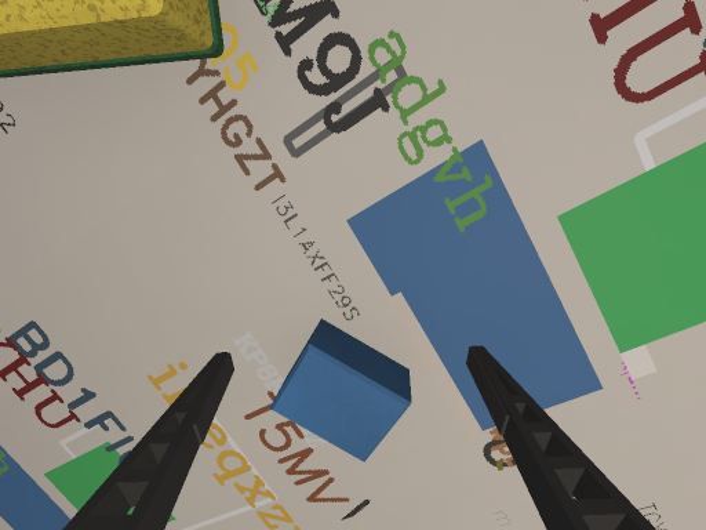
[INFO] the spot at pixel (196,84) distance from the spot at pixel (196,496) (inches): 8.2
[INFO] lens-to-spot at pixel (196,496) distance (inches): 6.8
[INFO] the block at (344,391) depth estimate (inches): 4.5
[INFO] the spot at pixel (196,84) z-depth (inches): 4.5
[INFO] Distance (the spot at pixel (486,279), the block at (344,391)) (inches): 2.7
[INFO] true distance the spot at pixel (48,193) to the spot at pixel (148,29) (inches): 3.7
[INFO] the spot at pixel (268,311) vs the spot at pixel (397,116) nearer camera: spot at pixel (397,116)
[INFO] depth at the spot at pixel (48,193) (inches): 5.3
